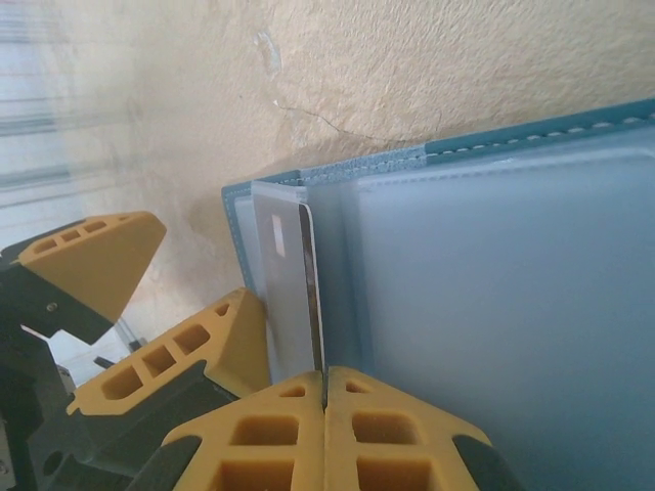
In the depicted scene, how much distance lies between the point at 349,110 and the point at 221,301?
82 millimetres

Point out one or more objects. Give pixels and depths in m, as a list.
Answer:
- pale card (288,287): 0.126 m

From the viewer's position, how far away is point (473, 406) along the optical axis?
8.8cm

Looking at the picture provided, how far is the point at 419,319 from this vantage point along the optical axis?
3.60 inches

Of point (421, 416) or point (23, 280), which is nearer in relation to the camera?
point (421, 416)

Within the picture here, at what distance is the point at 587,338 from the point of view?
0.064 metres

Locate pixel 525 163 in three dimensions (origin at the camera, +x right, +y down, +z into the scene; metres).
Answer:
(0.032, -0.013, 0.064)

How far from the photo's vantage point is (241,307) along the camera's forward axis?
0.140m

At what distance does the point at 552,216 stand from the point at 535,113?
16mm

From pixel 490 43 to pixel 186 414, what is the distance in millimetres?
118

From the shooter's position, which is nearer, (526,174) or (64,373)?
(526,174)

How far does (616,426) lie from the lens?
6.5 cm

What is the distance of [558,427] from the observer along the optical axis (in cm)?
7.3

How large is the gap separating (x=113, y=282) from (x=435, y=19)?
7.99 inches

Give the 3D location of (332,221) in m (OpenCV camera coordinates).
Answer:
(0.002, -0.006, 0.103)

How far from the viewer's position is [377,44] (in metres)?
0.081

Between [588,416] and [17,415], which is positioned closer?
[588,416]

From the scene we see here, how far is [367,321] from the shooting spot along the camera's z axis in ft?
0.347
